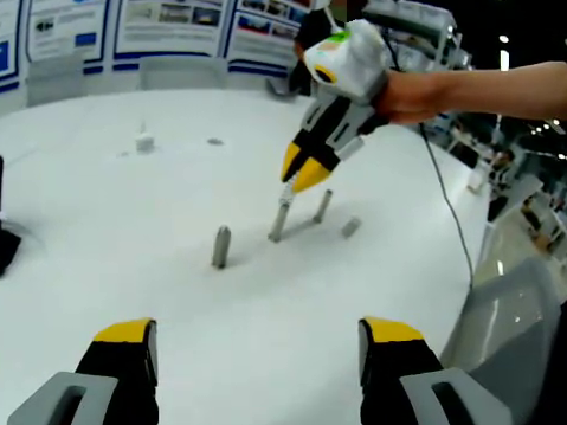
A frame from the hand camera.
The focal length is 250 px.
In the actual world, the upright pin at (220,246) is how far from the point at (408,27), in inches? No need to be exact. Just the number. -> 114
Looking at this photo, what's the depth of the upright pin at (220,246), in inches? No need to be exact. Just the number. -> 10
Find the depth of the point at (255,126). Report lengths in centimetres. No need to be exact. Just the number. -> 71
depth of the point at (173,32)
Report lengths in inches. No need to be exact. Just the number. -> 60
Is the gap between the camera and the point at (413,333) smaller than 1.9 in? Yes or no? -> No
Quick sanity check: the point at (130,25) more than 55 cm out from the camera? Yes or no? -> Yes
